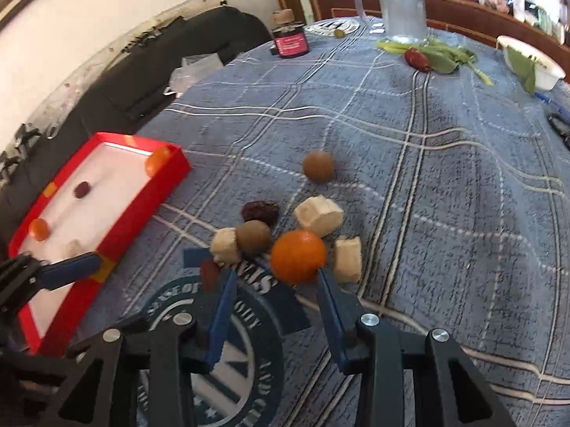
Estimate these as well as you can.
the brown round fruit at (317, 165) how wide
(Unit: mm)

23 millimeters

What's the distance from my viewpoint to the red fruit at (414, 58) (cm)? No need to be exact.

23 centimeters

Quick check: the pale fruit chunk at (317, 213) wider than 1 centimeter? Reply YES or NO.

YES

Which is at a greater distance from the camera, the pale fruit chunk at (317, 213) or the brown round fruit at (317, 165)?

The brown round fruit

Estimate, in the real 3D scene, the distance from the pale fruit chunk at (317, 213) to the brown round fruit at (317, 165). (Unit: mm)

47 millimeters

